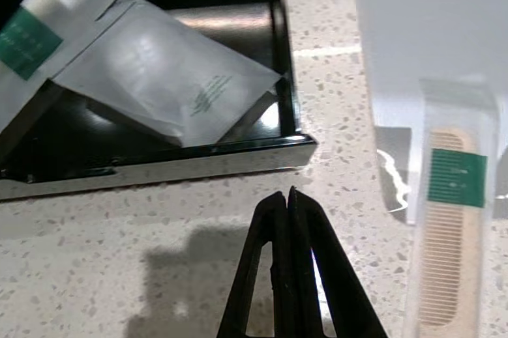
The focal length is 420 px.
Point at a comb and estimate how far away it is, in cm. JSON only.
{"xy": [450, 282], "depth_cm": 21.2}
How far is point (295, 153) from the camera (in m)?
0.19
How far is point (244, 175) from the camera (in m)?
0.22
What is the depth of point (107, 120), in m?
0.22
